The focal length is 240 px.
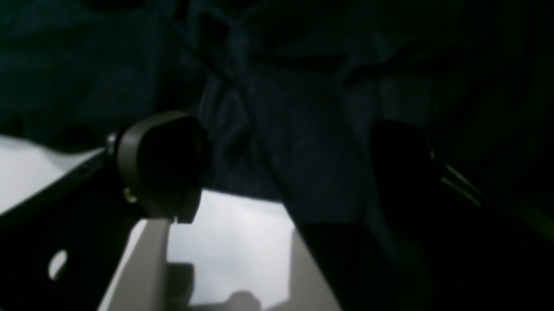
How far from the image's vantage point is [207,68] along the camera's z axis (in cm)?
11.5

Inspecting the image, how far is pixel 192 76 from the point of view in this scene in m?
0.115
